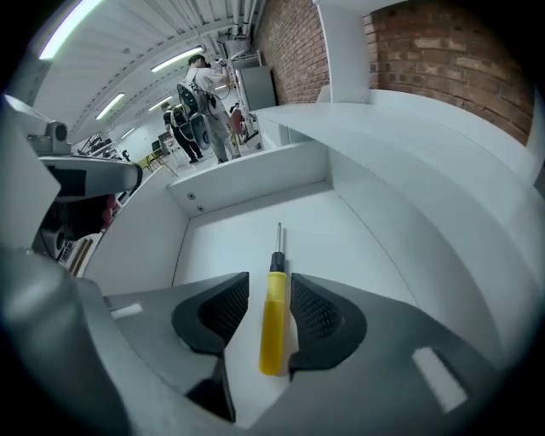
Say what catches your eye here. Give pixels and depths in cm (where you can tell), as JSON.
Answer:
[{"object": "white drawer", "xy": [349, 243], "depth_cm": 15.2}, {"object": "screwdriver", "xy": [272, 328]}]

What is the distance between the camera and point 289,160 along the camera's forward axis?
0.664 feet

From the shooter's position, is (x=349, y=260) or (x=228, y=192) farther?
(x=228, y=192)

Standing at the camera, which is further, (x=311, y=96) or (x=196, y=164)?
(x=196, y=164)

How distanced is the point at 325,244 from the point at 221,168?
0.189 metres

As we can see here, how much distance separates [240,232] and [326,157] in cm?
19.4

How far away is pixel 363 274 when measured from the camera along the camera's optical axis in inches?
4.85

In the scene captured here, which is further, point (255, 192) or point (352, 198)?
point (255, 192)

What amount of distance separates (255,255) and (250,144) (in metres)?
2.161

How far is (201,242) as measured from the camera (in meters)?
0.199

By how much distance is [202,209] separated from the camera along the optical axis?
234 millimetres

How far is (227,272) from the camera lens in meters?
0.159

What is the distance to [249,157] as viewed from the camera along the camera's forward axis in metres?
0.186

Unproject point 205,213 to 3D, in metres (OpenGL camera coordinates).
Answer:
(-0.135, 0.003, -0.242)

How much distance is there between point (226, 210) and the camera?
0.237 m

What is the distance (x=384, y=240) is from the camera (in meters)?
0.126

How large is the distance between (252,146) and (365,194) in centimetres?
217.6

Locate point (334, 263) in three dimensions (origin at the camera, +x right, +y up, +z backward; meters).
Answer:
(0.074, -0.059, -0.141)
